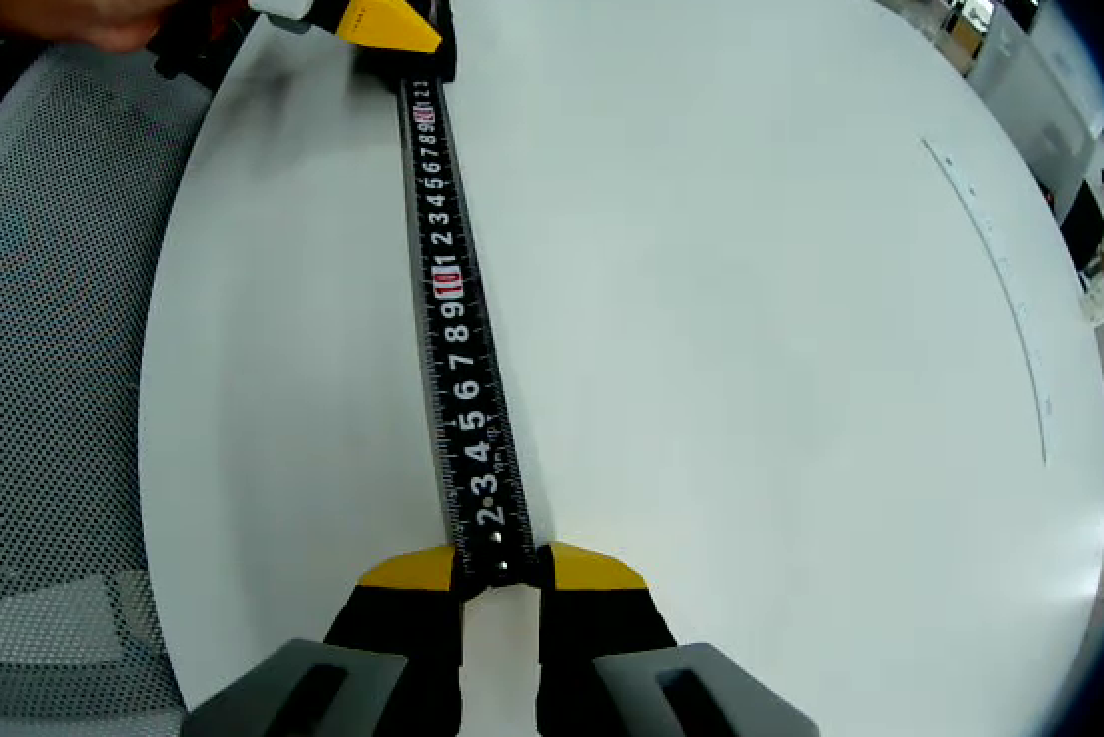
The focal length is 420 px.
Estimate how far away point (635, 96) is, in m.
0.194
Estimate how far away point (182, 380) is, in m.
0.153
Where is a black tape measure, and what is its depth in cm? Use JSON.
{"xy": [470, 426], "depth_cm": 11.7}
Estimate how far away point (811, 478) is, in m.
0.126
